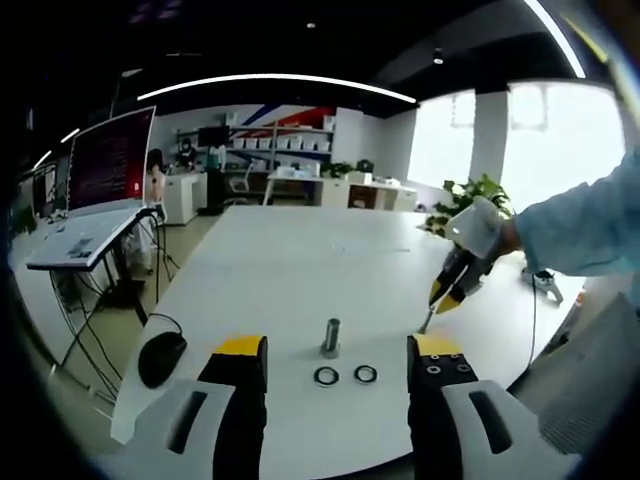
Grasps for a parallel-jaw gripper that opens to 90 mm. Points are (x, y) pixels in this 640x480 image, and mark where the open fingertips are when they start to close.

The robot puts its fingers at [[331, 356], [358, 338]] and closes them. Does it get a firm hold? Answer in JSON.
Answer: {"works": false, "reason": "misses"}

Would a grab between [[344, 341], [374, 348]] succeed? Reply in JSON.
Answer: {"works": false, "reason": "misses"}

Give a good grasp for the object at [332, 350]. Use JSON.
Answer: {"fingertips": [[317, 332], [347, 339]]}

